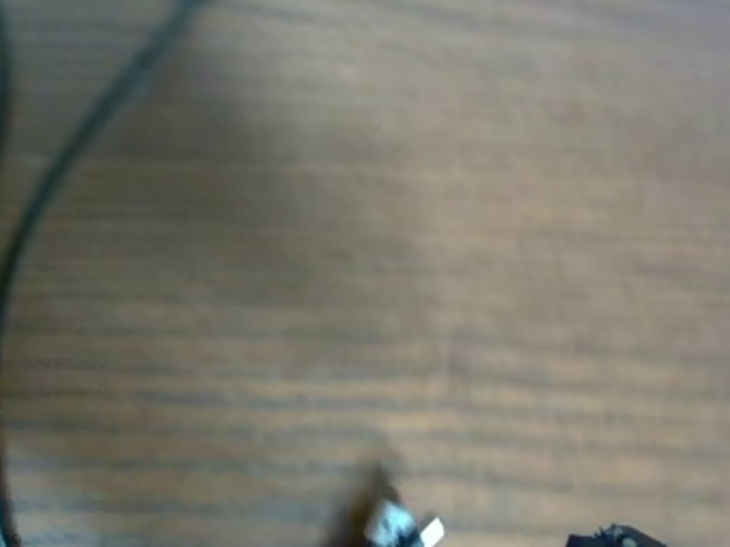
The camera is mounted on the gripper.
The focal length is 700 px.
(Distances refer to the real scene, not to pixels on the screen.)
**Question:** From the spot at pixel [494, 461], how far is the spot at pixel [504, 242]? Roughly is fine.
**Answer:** 3 in or so.

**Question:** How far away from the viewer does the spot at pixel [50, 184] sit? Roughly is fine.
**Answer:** It's roughly 8 in from the lens.

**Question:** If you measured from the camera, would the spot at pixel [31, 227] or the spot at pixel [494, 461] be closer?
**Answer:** The spot at pixel [31, 227], by the look of it.

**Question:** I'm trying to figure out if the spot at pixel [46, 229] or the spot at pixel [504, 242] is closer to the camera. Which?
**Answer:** The nearer one is the spot at pixel [46, 229].

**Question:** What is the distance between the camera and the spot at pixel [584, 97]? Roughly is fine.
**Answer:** Somewhere near 11 in.

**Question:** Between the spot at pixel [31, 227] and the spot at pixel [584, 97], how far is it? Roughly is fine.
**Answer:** Somewhere around 8 in.

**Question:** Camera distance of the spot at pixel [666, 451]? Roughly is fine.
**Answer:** 10 in, roughly.

